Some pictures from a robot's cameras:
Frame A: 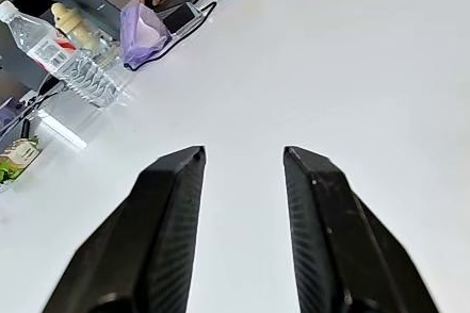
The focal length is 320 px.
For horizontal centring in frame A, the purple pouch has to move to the right.
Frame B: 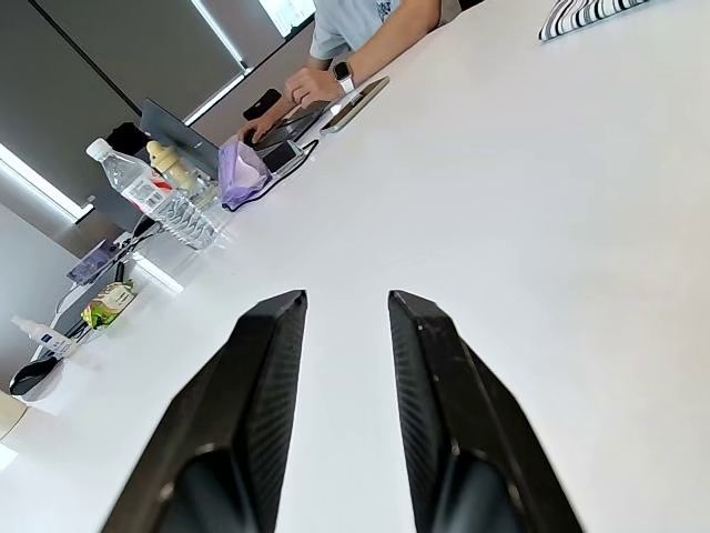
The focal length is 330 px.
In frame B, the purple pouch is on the left.
